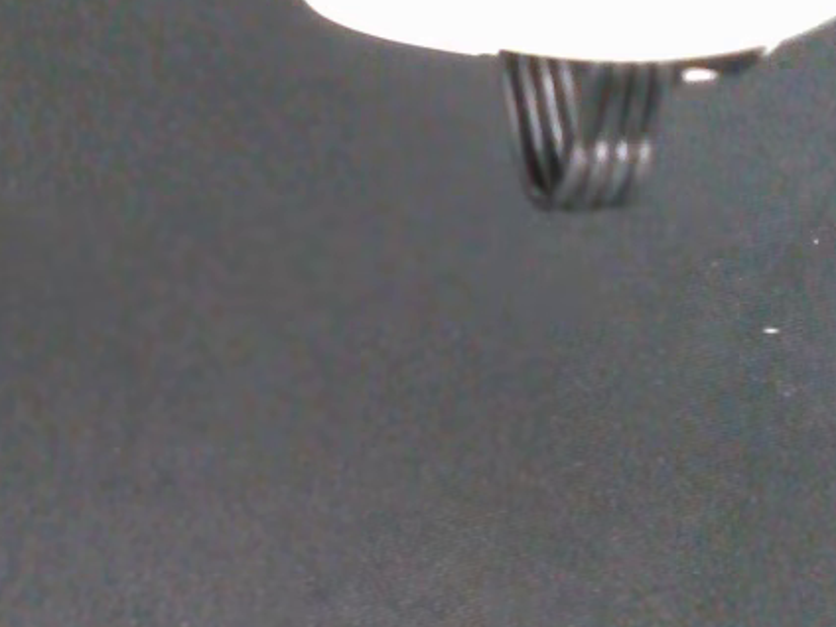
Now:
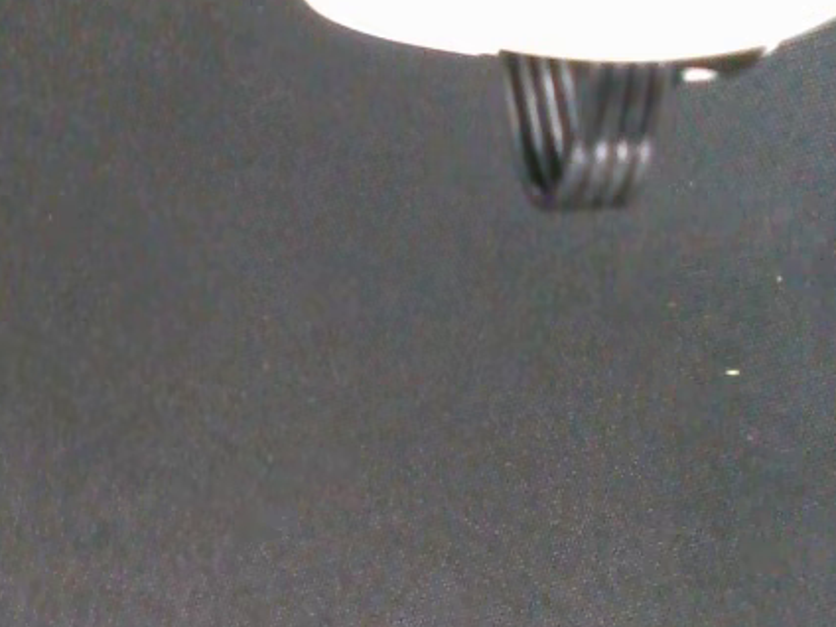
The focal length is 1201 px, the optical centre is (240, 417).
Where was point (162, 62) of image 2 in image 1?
[226, 25]
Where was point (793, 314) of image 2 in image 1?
[829, 276]
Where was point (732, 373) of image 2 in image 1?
[770, 331]
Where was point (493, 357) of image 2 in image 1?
[541, 314]
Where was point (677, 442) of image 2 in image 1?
[716, 398]
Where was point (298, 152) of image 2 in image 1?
[356, 114]
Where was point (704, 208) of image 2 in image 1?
[746, 172]
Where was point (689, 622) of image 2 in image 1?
[725, 571]
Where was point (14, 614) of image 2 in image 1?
[75, 557]
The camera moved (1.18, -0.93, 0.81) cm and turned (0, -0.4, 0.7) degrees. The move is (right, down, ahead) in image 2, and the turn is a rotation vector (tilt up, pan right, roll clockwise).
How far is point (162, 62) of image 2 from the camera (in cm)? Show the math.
In image 1: (226, 25)
Lens distortion: small
Corrected for the turn = (226, 25) rotated by (0, 0.4, -0.7) degrees = (230, 25)
Shift in x = 230 − 162 = 68 px
Pixels from centre = 230 − 240 = -10 px
Depth = (focal length × move right − pixels from centre × move ahead) / shift = (1201 × 1.18 − (-10) × 0.81) / 68 = (1417.18 − (-8.1)) / 68 = 1425.28 / 68 = 21.0 cm
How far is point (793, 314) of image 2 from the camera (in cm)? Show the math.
In image 1: (829, 276)
Lens distortion: small
Corrected for the turn = (829, 276) rotated by (0, 0.4, -0.7) degrees = (838, 268)
Shift in y = 268 − 314 = -46 px
Pixels from centre = 268 − 417 = -149 px
Depth = (focal length × move down − pixels from centre × move ahead) / shift = (1201 × (-0.93) − (-149) × 0.81) / (-46) = (-1116.93 − (-120.69)) / (-46) = -996.24 / (-46) = 21.7 cm
